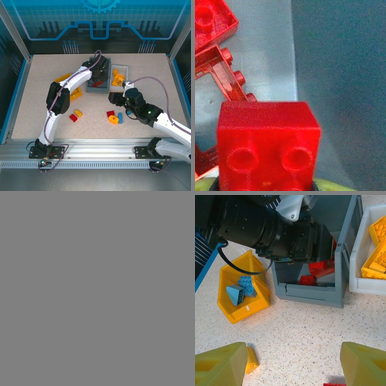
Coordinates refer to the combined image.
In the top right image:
Check whether the red six-stud plastic brick at pixel 266,142 sits less than 2 cm away from the jaw tips.
[A] No [B] Yes
[A]
